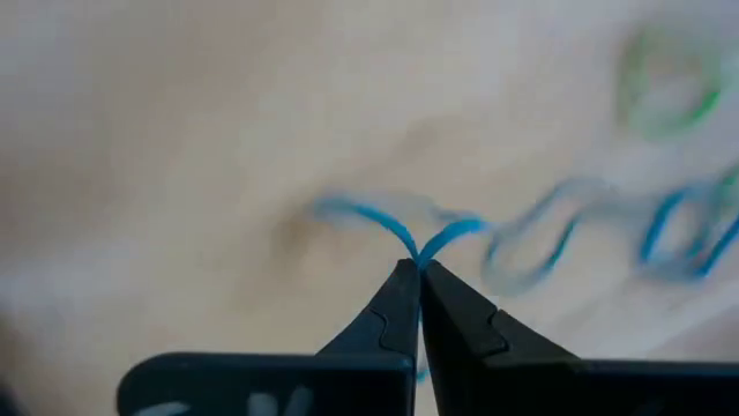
camera range to the spot at pixel (x=573, y=158): 22 cm
the spot at pixel (x=275, y=247) depth (from camera): 22 cm
the spot at pixel (x=507, y=191) depth estimate: 22 cm
